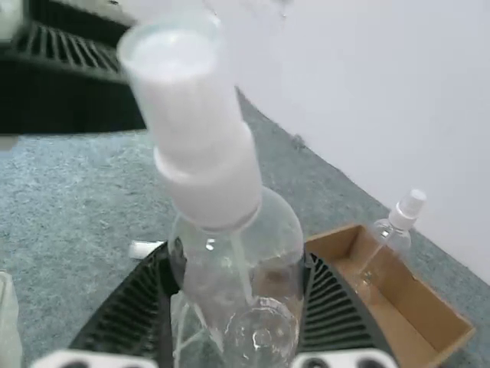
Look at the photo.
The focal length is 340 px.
Q1. Exchanging the white cap at (406, 212) with the bottle at (237, 248), does the bottle at (237, 248) travel toward the image's left or right side? Format: JSON
A1. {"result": "right"}

Q2. Which side of the bottle at (237, 248) would I tap, right or left as seen in the image, to move it farther from the white cap at (406, 212)? Format: JSON
A2. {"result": "right"}

Q3. Switching sharp focus from the bottle at (237, 248) to the white cap at (406, 212), should the focus distance move farther or nearer? Format: JSON
A3. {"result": "farther"}

Q4. If the bottle at (237, 248) were put where the white cap at (406, 212) is and the white cap at (406, 212) where the bottle at (237, 248) is, would the white cap at (406, 212) be moving toward the camera? Format: JSON
A4. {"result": "yes"}

